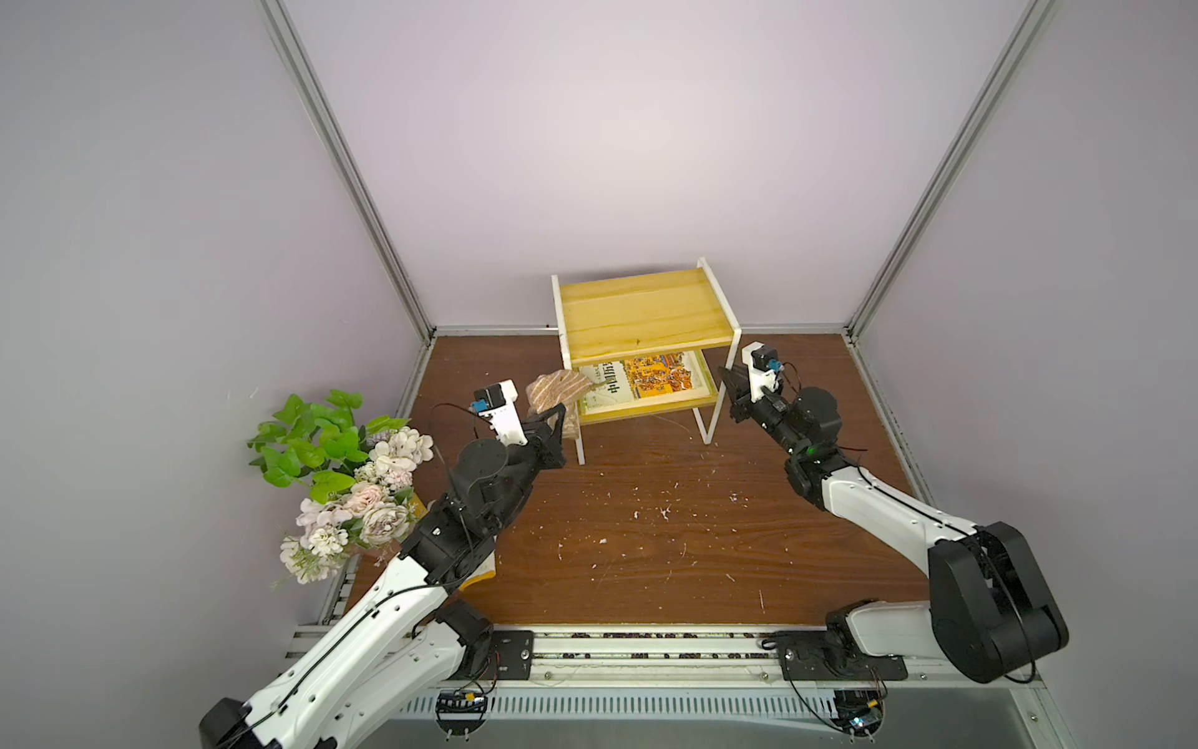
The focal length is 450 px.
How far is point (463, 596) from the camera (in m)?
0.82
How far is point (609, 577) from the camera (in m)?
0.83
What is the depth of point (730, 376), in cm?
78.3
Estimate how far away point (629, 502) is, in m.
0.93
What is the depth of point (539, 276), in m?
0.83
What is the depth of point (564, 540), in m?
0.88
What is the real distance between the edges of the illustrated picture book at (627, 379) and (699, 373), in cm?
14.8
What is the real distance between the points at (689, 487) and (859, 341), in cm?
69.5
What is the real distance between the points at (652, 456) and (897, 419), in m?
0.62
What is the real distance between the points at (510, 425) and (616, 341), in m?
0.24
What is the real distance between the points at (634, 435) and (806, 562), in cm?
42.4
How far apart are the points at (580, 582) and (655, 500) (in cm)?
21.4
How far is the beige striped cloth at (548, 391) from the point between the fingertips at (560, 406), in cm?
4.0
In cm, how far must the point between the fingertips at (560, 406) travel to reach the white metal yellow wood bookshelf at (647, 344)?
17.7
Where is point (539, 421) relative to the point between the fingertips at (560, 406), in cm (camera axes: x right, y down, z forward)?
-2.2, 1.5, -6.6
